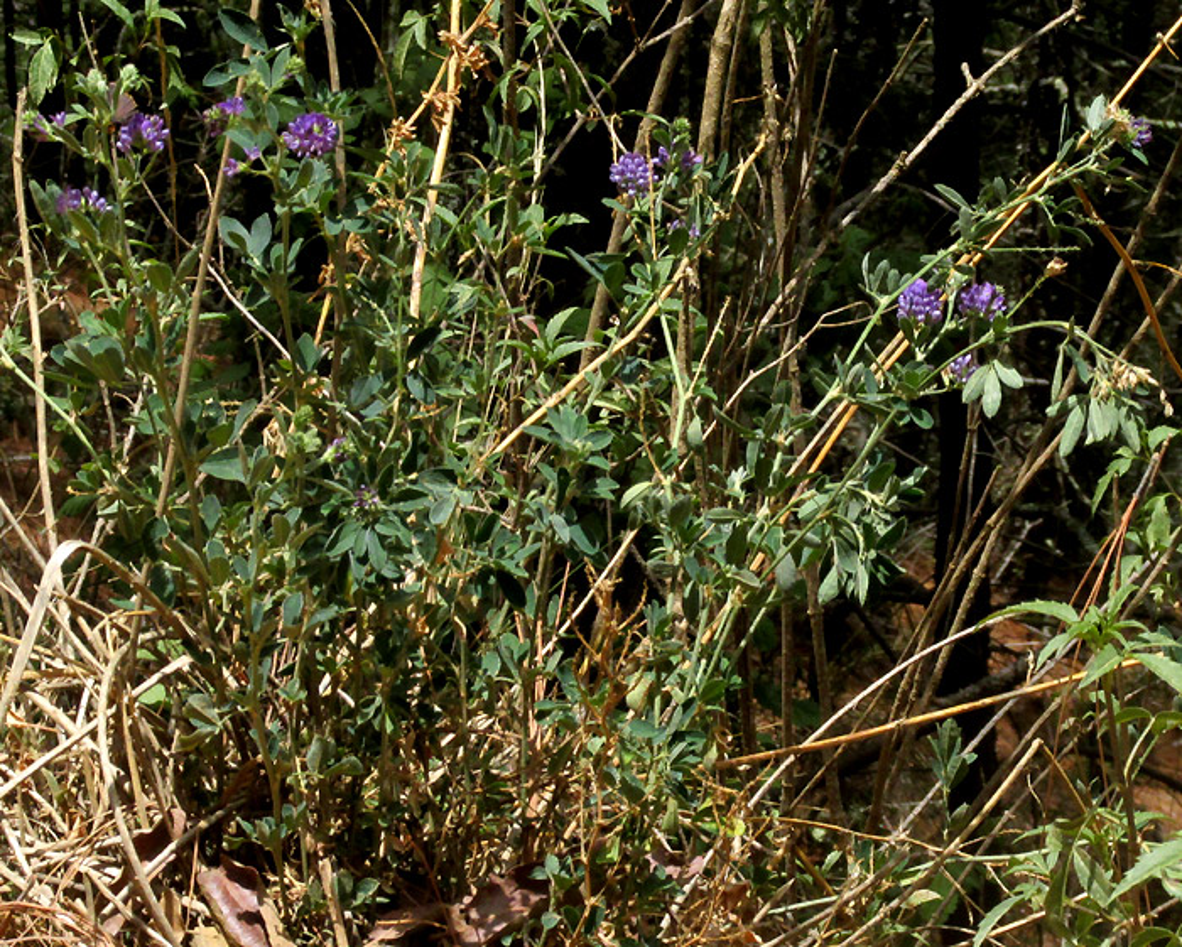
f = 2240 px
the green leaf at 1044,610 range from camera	98.6 centimeters
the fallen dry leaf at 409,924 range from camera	102.2 centimeters
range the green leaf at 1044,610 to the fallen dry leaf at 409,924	31.9 centimeters
